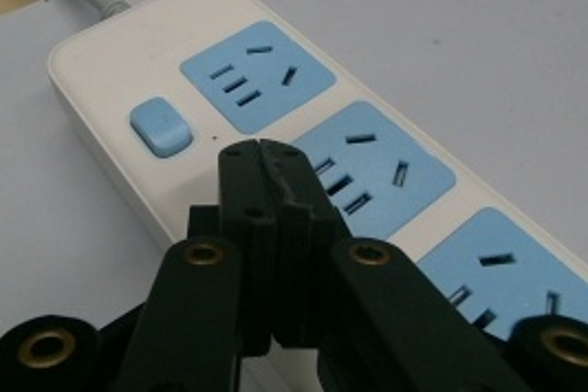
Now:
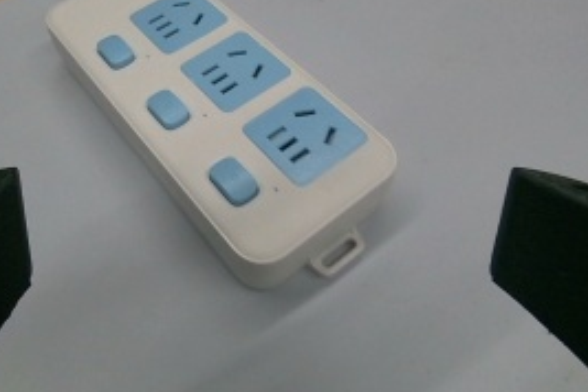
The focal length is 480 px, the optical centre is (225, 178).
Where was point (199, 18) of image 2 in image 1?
[290, 75]
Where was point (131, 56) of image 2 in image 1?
[186, 135]
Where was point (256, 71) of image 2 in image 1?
[398, 174]
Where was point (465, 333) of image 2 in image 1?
out of view
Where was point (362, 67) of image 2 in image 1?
[517, 149]
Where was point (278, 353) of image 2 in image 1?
out of view
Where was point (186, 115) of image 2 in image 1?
hidden
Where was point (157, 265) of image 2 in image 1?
out of view
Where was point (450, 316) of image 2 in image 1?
out of view
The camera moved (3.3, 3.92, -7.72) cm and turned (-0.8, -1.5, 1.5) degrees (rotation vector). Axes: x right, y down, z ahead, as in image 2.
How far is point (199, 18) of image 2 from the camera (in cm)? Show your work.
Same point in image 1: (290, 75)
Lens distortion: small
Corrected for the turn = (290, 75) rotated by (0.8, 1.5, -1.5) degrees = (300, 66)
Disparity in x = 300 - 199 = 101 px
Pixels from centre = 300 - 225 = 75 px
Depth = (focal length × move right - pixels from centre × move ahead) / disparity = (480 × 3.3 - 75 × (-7.72)) / 101 = (1584 - (-579)) / 101 = 2163 / 101 = 21.4 cm
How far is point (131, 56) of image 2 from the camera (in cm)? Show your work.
Same point in image 1: (186, 135)
Lens distortion: small
Corrected for the turn = (186, 135) rotated by (0.8, 1.5, -1.5) degrees = (197, 129)
Disparity in y = 129 - 56 = 73 px
Pixels from centre = 129 - 178 = -49 px
Depth = (focal length × move down - pixels from centre × move ahead) / disparity = (480 × 3.92 - (-49) × (-7.72)) / 73 = (1881.6 - 378.28) / 73 = 1503.32 / 73 = 20.6 cm
